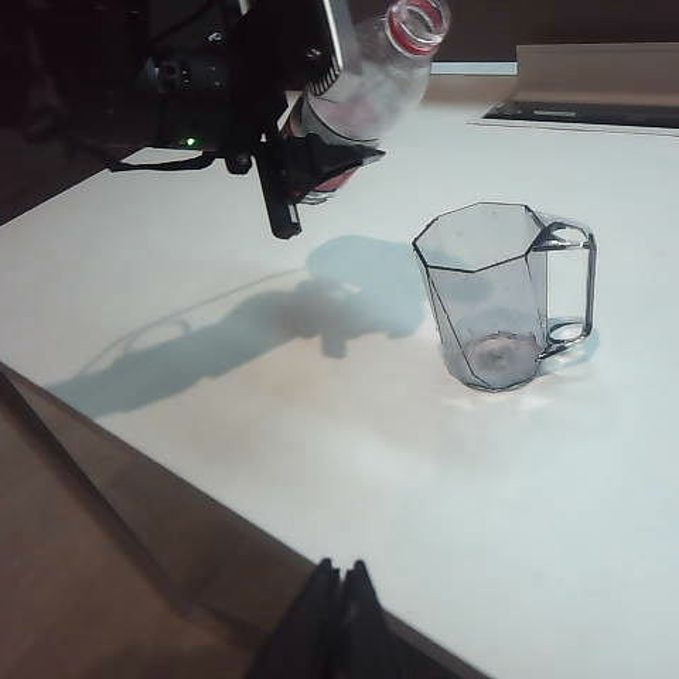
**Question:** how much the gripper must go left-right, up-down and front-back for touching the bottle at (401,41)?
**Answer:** Right 0.0 centimetres / up 3.4 centimetres / forward 33.0 centimetres.

